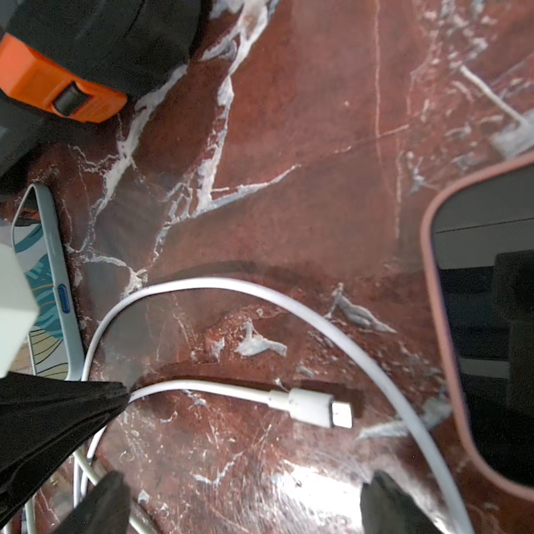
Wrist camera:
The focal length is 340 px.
What left-right shift would put the TCP in line with the white plug @ [310, 406]? Answer in mm. No need to be exact. Number only. Positive means right.
+23
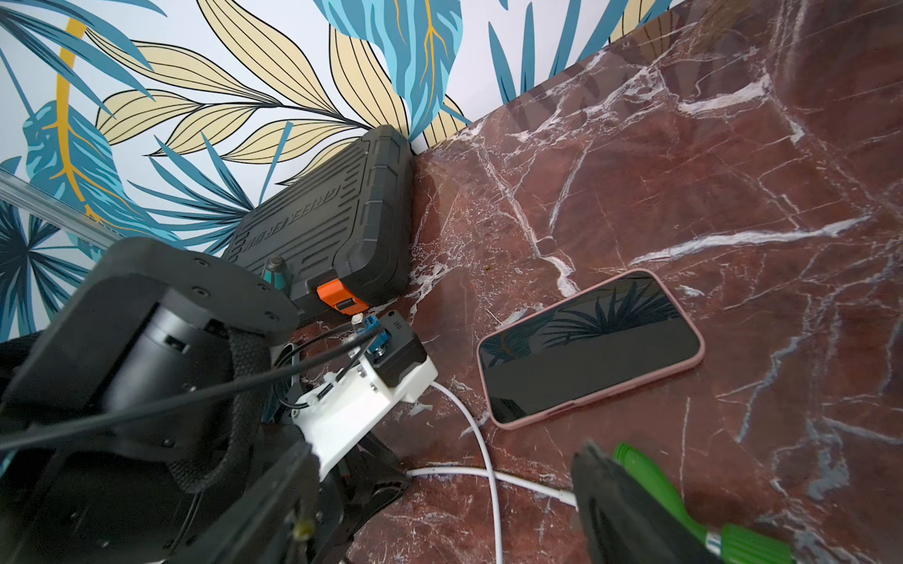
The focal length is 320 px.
What left-right shift would put the TCP in line with the pink-edged phone @ [616, 337]? Answer in mm. No need to be exact. Number only. Use signs: + is right.
+122
